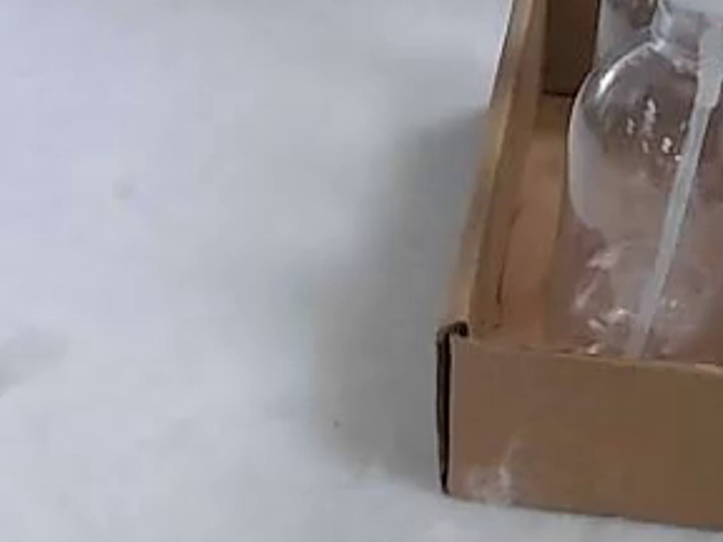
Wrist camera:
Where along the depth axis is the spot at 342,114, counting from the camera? That's 367 millimeters.
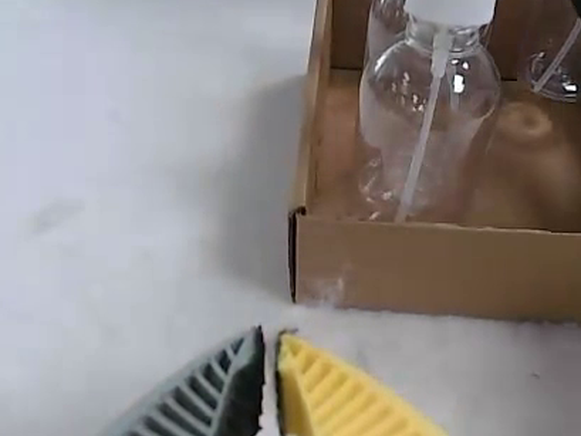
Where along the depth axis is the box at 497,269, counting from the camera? That's 218 millimeters.
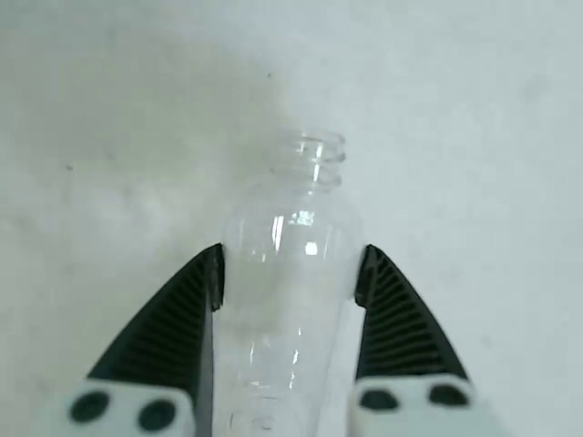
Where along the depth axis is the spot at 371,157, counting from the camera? That's 157 millimeters.
